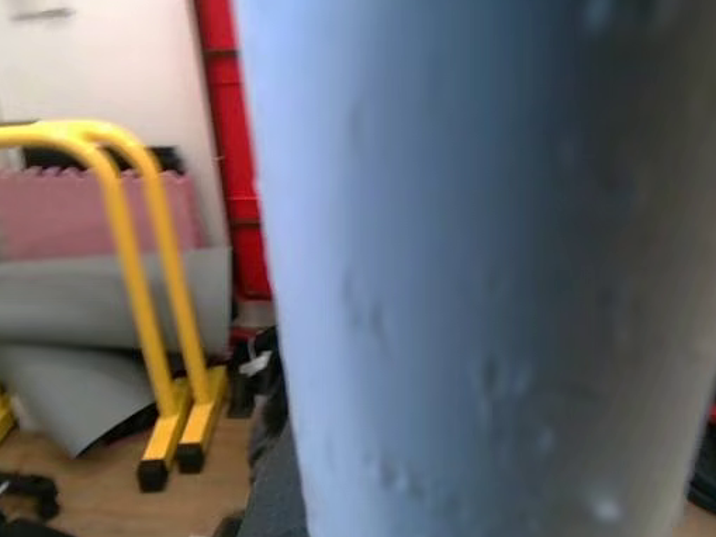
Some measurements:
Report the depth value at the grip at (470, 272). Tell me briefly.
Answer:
Around 4.9 centimeters.
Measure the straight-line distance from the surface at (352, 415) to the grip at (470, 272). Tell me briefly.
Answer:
It's about 2.2 centimeters.
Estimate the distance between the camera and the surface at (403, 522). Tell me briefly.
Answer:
Roughly 6.3 centimeters from the viewpoint.
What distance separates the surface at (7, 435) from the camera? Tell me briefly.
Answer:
Approximately 122.1 centimeters.
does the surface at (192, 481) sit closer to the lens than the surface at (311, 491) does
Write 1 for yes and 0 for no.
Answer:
0
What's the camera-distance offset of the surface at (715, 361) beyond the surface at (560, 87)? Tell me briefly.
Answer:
Close to 2.2 centimeters.
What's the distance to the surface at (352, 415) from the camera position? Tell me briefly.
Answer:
Looks like 6.1 centimeters.
